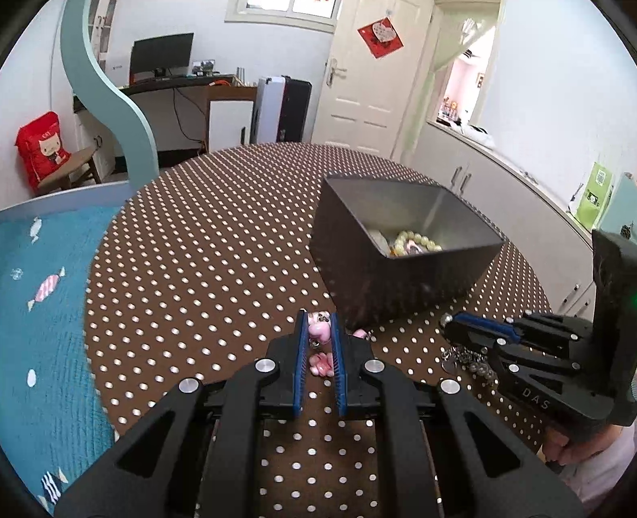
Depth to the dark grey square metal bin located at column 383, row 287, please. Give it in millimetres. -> 136
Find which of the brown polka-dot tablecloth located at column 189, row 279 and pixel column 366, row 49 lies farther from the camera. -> pixel column 366, row 49
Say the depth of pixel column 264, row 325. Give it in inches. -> 6
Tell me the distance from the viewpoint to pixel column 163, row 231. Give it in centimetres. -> 20
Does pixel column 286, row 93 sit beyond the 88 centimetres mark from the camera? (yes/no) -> yes
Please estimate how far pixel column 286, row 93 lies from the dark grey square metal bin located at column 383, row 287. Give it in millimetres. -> 1656
